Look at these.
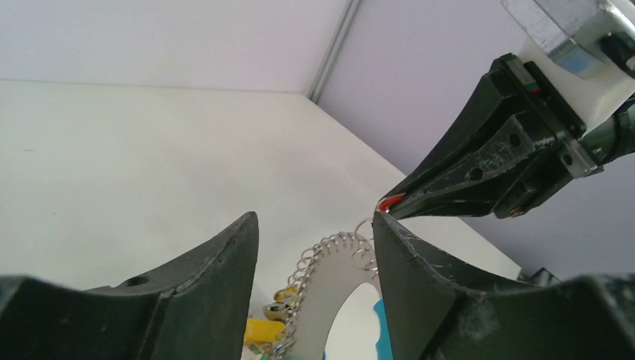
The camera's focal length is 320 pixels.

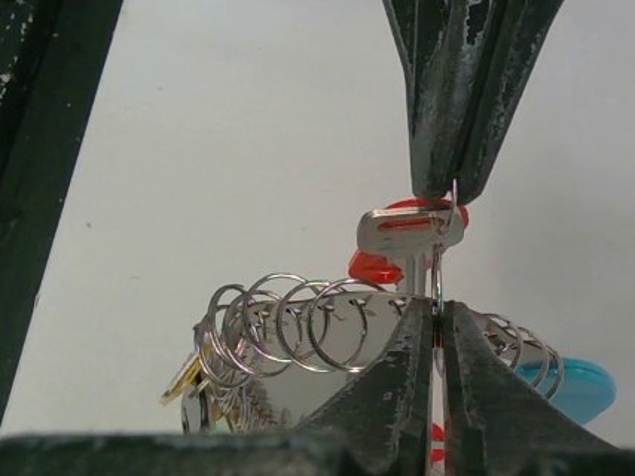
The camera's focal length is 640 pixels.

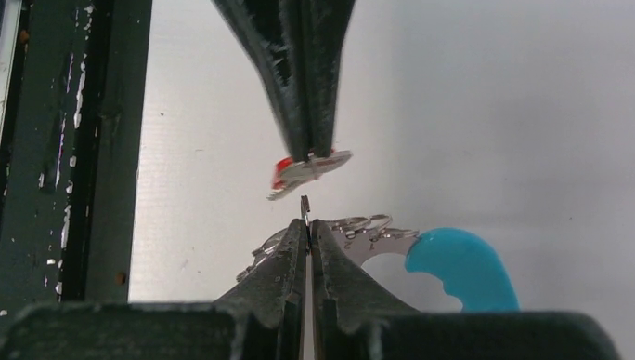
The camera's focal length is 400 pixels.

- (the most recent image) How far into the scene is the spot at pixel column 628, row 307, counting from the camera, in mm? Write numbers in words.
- two hundred seventy-eight millimetres
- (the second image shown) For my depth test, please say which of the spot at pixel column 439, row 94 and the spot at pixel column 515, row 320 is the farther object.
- the spot at pixel column 515, row 320
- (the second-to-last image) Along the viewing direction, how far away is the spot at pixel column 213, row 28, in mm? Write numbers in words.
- four hundred twenty-three millimetres
